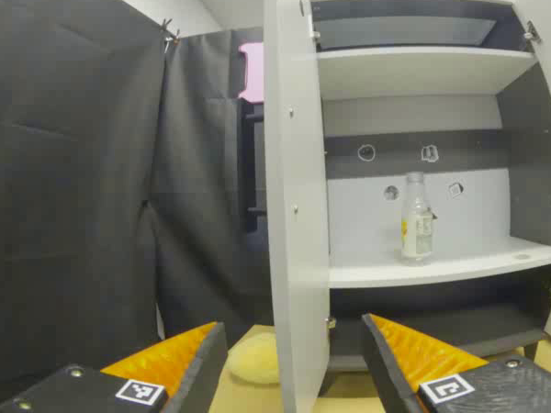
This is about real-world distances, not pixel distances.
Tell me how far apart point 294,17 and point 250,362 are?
75.0cm

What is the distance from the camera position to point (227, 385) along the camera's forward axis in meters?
0.587

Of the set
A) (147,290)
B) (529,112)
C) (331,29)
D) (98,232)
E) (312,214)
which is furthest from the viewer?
(147,290)

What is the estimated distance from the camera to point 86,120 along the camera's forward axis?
78.5cm

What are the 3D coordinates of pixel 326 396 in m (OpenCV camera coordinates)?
(0.102, 0.481, 0.516)

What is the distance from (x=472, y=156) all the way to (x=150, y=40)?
136.3cm

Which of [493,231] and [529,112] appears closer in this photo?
[529,112]

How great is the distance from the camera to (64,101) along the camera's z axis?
69.0cm

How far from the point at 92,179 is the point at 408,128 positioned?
968 mm

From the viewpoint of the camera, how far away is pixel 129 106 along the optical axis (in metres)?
0.969

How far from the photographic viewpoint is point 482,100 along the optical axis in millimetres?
628

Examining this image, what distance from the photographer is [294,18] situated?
29.9cm

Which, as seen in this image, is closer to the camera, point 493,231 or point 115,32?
point 493,231

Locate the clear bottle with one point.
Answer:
(416, 218)

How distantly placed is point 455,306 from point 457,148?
493 millimetres

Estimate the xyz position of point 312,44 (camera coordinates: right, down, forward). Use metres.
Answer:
(0.062, -0.314, 0.430)

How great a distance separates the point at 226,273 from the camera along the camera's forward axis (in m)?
1.034

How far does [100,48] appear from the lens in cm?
78.9
